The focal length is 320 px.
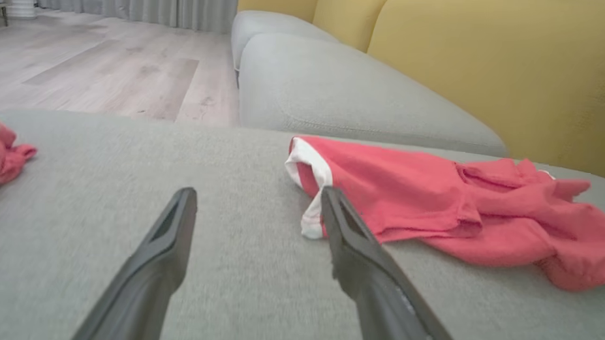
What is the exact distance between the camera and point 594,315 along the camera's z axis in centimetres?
25.6

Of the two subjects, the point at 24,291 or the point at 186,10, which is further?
the point at 186,10

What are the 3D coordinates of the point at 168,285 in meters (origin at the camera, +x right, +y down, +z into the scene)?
(-0.033, 0.029, 0.075)

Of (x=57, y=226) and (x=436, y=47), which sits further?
(x=436, y=47)

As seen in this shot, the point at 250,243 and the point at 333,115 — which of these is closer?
the point at 250,243

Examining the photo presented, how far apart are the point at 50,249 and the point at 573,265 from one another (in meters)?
0.367

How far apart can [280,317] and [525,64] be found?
2.898 ft

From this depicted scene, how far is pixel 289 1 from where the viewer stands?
8.494ft

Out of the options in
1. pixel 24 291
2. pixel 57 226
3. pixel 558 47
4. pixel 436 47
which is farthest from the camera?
pixel 436 47

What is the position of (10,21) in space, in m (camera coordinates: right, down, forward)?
(-2.323, -1.201, 2.180)

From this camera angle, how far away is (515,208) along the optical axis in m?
0.285

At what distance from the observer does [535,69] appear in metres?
0.784

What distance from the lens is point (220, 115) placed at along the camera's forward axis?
1393 mm

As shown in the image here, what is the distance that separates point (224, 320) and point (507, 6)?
3.487 ft

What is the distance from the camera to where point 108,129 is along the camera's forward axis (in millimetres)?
347

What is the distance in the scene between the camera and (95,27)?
8.463ft

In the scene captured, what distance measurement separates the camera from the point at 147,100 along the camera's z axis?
54.46 inches

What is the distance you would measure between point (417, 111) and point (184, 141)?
0.562 m

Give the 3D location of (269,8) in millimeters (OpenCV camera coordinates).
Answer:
(-272, -1325, 2596)

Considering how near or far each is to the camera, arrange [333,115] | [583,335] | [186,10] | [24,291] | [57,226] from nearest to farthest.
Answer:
[24,291], [57,226], [583,335], [333,115], [186,10]

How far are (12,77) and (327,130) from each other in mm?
1573

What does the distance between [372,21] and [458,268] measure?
5.359 feet

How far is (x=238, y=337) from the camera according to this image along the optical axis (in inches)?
6.81
